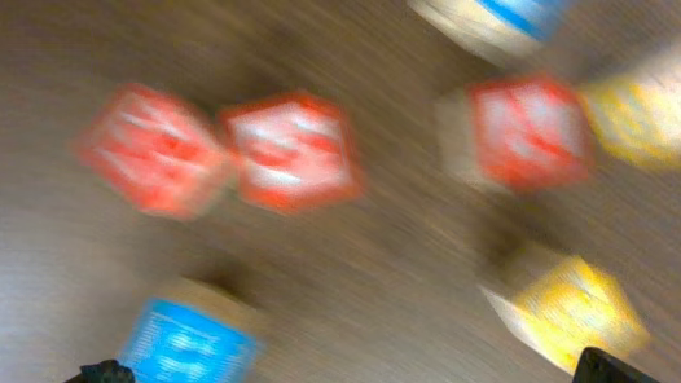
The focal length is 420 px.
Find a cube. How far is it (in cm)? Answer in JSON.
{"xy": [150, 148], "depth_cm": 13.5}
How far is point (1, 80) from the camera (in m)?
0.157
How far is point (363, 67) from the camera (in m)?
0.166
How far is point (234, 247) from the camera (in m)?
0.170
